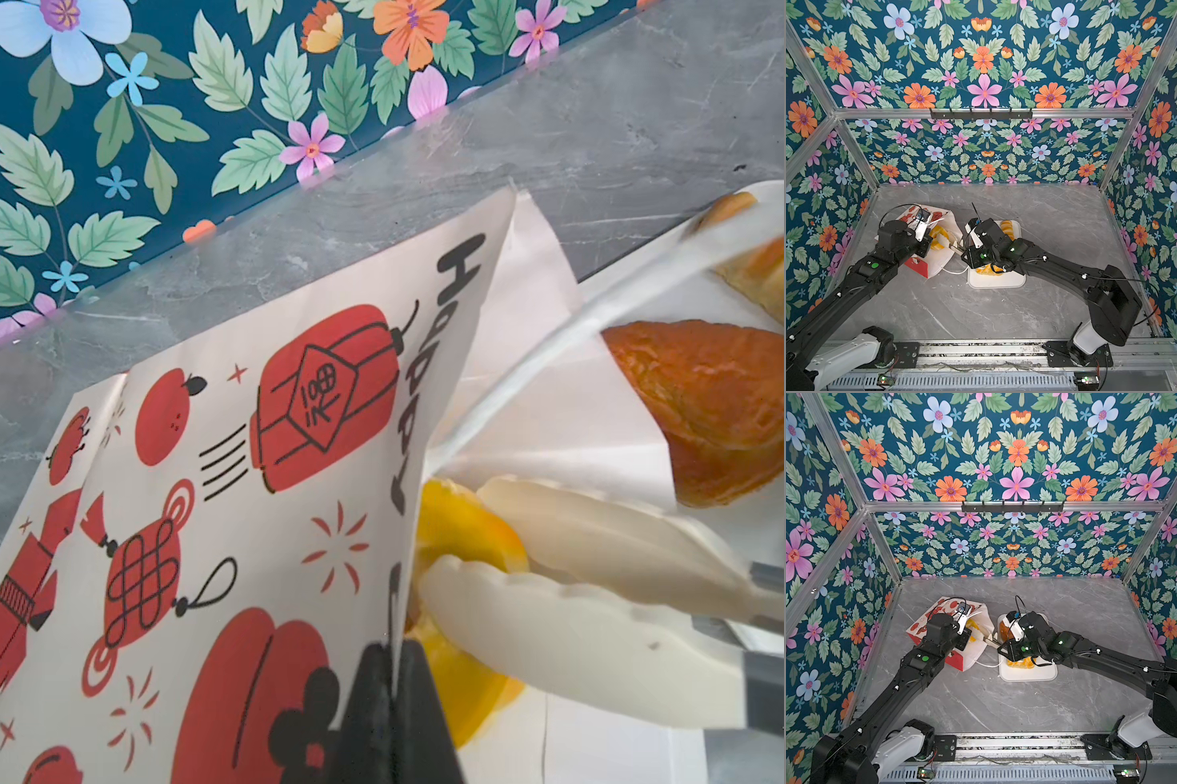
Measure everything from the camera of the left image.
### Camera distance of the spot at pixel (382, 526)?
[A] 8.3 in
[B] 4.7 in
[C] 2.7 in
[B]

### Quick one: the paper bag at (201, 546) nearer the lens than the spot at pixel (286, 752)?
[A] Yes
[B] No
[B]

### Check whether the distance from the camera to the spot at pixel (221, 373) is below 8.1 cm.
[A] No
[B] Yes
[A]

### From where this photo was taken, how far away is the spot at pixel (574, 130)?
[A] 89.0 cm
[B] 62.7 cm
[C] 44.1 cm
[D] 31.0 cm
[C]

